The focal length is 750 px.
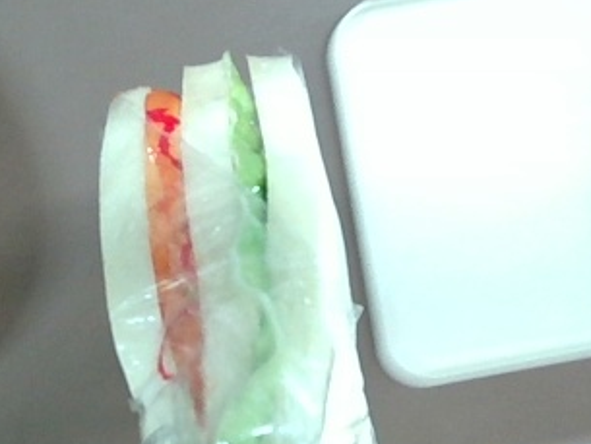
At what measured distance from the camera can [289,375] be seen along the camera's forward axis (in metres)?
0.135

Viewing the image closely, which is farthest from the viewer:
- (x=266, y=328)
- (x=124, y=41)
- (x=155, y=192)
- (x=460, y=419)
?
(x=460, y=419)

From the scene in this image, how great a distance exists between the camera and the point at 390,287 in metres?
0.523

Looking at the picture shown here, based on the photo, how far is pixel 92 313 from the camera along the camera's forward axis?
1.742 feet

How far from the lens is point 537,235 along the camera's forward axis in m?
0.516

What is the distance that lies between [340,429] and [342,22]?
38.6 centimetres

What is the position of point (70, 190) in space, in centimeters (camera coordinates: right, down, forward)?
(-15.2, -2.1, 51.2)

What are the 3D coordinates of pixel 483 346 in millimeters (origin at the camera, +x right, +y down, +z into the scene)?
(134, 88, 533)

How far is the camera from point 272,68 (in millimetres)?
182

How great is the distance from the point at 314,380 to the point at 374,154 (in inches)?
14.87

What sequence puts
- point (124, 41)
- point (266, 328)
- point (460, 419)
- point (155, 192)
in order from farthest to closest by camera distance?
point (460, 419), point (124, 41), point (155, 192), point (266, 328)

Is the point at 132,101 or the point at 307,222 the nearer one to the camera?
the point at 307,222

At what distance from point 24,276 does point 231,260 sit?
1.363 ft

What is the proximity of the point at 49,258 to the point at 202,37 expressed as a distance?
185mm

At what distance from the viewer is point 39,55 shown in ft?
1.619

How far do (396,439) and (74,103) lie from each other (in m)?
0.329

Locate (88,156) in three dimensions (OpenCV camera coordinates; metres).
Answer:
(-0.139, -0.044, 0.507)

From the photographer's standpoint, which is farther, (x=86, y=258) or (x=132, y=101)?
(x=86, y=258)

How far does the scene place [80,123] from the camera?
0.503m

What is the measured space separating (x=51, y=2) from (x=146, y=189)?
0.368 m

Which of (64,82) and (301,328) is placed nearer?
(301,328)

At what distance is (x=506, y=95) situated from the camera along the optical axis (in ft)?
1.629

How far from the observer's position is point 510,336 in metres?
0.531
